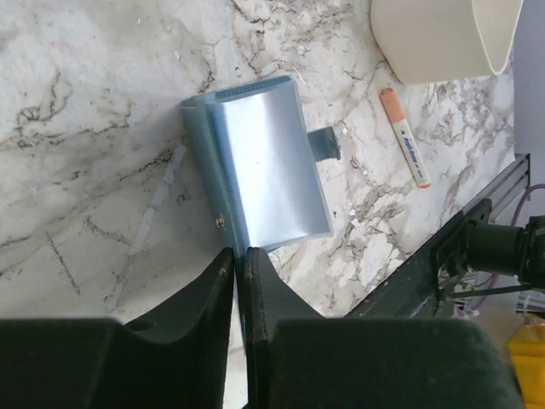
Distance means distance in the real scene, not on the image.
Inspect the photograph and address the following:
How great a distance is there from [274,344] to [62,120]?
6.18 inches

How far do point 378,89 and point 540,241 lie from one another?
26.2 cm

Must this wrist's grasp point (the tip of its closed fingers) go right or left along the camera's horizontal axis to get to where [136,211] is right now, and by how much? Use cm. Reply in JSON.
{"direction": "left", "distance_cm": 5.4}

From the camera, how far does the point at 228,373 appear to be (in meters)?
0.103

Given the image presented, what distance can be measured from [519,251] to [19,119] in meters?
0.493

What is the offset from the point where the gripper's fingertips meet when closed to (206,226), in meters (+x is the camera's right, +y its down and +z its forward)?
(-0.025, -0.008, 0.060)

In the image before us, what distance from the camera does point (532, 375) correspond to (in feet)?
2.237

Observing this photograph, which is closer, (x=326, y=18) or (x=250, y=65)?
(x=250, y=65)

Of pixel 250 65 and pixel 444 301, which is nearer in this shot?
pixel 250 65

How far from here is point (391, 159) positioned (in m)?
0.351

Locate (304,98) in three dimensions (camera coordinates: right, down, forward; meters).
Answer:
(0.022, -0.074, 0.259)

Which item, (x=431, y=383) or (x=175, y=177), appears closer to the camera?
(x=431, y=383)

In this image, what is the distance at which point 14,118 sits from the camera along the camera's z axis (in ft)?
0.461

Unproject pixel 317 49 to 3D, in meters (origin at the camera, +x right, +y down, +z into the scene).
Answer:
(0.032, -0.110, 0.265)

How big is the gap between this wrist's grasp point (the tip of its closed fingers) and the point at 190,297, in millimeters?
59

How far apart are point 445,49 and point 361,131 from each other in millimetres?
86

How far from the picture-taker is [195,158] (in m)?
0.200

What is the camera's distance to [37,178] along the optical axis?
5.79 inches

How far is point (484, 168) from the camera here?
1.786 ft

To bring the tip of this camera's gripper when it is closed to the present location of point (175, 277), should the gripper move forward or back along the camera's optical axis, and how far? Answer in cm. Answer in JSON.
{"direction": "forward", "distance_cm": 4.8}

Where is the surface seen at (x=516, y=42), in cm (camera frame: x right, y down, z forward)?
(41.1, -27.4, 63.5)

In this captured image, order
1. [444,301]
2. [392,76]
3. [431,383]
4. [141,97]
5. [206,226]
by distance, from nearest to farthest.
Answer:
[431,383]
[141,97]
[206,226]
[392,76]
[444,301]

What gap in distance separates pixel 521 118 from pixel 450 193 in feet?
1.110

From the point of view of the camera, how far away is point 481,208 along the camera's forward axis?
52.7 centimetres

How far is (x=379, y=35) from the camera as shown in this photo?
1.005 ft

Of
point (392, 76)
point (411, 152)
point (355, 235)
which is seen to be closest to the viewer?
point (355, 235)

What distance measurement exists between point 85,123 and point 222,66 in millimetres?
85
